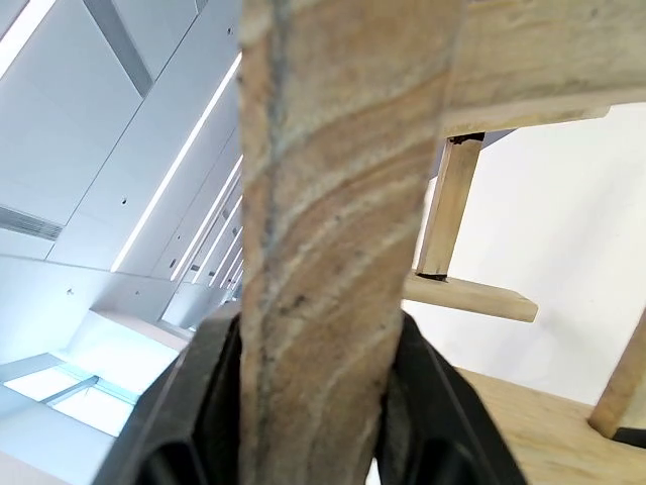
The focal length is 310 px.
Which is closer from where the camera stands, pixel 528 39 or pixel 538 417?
pixel 528 39

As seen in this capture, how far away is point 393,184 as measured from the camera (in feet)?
0.199

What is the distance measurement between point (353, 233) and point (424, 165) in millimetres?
20

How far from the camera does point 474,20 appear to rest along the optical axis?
0.218 ft

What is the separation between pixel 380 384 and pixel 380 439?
0.013 metres

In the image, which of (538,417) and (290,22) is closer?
(290,22)

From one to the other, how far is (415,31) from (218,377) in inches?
2.82

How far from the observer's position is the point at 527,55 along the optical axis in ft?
0.225

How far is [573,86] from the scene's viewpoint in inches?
2.81

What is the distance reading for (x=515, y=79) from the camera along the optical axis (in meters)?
0.070

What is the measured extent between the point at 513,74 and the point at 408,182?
0.038 metres

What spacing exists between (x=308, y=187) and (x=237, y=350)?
3.6 cm

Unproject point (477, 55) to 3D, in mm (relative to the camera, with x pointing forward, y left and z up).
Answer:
(68, -36, 48)

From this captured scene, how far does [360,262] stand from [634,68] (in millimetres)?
82

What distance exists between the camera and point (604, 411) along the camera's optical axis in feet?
0.410

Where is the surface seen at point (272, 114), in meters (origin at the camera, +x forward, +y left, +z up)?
(0.055, 0.008, 0.028)

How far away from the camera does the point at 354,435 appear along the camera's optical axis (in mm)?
64

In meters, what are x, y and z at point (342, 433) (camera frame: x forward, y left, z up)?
(0.063, -0.005, -0.034)

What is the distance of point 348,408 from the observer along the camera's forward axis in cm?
6.2

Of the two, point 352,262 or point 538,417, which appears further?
point 538,417

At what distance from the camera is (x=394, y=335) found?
0.204ft
